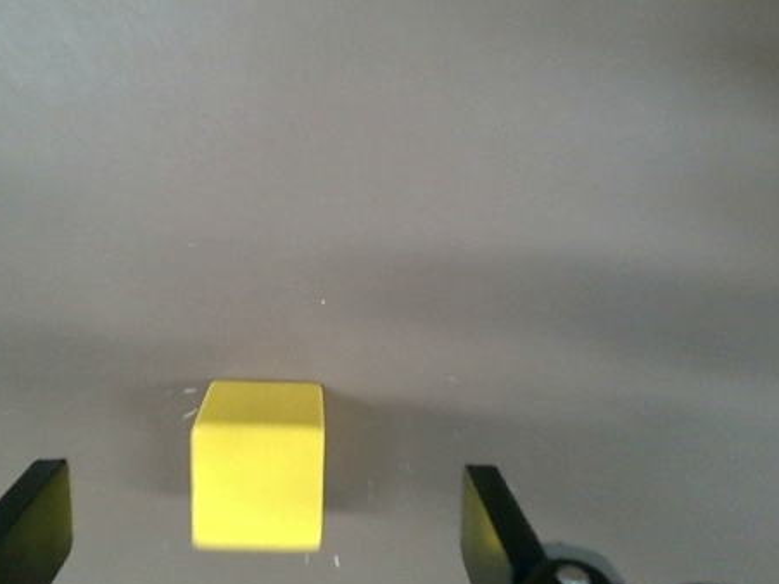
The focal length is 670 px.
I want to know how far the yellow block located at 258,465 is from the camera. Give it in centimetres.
Maybe 24.7 centimetres.
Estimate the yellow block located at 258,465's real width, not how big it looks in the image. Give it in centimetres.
About 5.0 centimetres, judging by the image.
